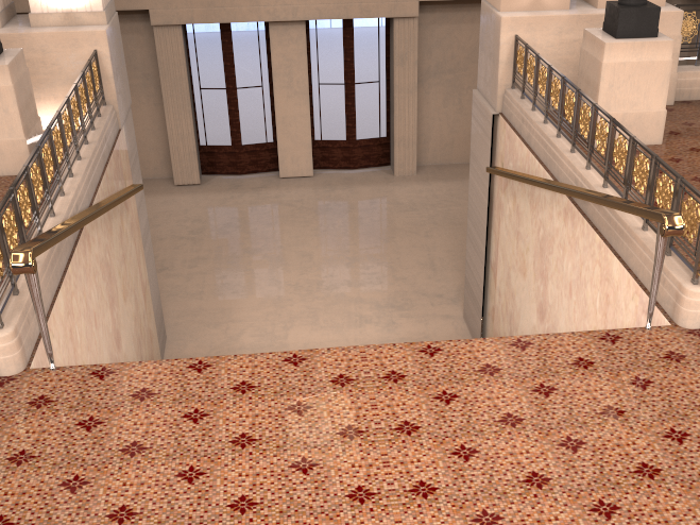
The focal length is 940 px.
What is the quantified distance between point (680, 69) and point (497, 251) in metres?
2.81

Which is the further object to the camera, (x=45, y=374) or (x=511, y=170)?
(x=511, y=170)

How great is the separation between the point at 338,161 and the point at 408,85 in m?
1.94

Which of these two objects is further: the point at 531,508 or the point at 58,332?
the point at 58,332

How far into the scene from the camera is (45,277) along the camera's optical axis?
250 inches

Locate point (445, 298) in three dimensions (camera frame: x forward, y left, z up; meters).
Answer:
(13.08, -1.33, -0.50)

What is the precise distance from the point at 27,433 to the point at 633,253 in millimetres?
4195

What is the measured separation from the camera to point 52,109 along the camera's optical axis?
9.97 metres

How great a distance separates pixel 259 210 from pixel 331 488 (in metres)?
12.1

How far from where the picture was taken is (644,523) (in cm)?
415

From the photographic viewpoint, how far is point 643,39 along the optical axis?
8.95 metres

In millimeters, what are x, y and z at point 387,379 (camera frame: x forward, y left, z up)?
(5391, -215, -677)

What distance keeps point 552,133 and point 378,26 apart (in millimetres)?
8909

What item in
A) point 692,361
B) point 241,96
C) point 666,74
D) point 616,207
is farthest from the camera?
point 241,96

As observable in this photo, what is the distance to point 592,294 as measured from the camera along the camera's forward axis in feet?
24.4

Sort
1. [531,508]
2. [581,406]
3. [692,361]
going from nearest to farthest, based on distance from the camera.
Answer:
[531,508] < [581,406] < [692,361]

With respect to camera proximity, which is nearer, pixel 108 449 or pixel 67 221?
pixel 108 449

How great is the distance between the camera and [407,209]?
53.0ft

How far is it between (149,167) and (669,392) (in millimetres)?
14012

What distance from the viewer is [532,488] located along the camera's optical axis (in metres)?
4.42

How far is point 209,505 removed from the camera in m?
4.38

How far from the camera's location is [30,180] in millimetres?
6603

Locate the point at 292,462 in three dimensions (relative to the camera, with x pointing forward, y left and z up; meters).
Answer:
(4.68, 0.29, -1.01)
